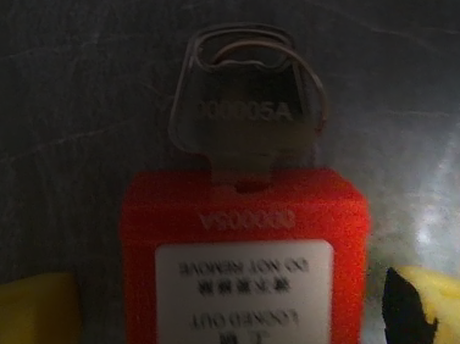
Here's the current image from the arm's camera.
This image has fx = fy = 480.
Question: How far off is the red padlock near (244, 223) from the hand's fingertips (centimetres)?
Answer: 2.8 cm.

